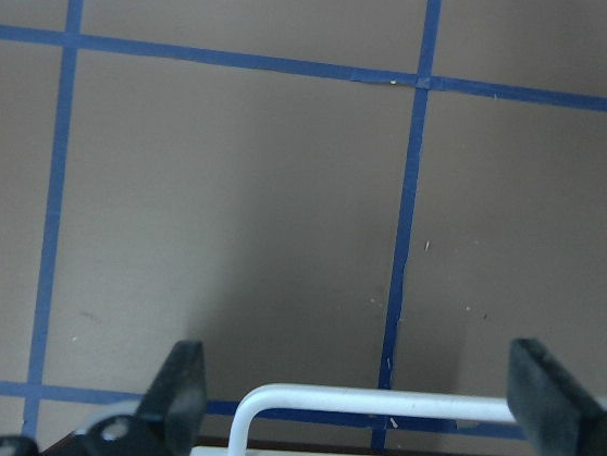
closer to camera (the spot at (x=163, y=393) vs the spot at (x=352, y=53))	the spot at (x=163, y=393)
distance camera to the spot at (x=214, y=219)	35.2 cm
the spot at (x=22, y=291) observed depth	35.0 cm
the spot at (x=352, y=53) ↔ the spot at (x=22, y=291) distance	27.7 cm
